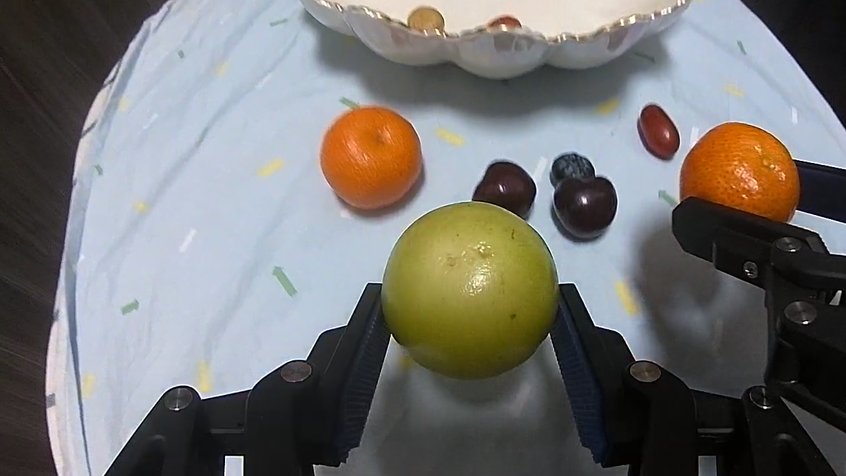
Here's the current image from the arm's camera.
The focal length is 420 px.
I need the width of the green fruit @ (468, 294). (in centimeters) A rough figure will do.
Something like 4 cm.
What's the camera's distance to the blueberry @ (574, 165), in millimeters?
The depth is 193 mm.
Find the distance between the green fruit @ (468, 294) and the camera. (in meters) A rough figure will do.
Around 0.09 m.
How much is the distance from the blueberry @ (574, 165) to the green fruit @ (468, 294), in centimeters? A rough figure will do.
Estimated: 12 cm.
